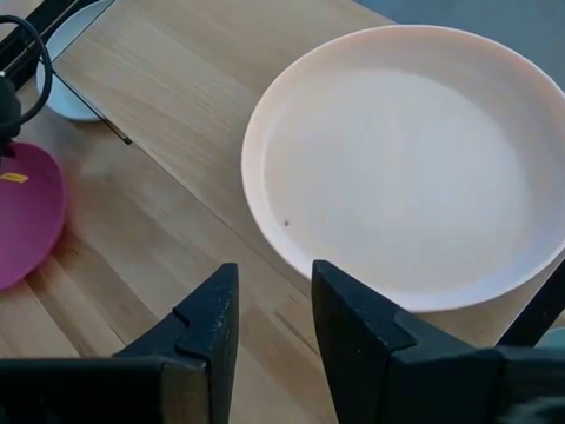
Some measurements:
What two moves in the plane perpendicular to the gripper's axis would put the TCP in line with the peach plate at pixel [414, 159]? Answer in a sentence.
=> Lining the jaws up with the peach plate requires a translation of 4.1 inches to the right and 0.1 inches up.
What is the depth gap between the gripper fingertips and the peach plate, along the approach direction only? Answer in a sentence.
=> Along where the gripper points, the separation between its tips and the peach plate is 5.8 inches.
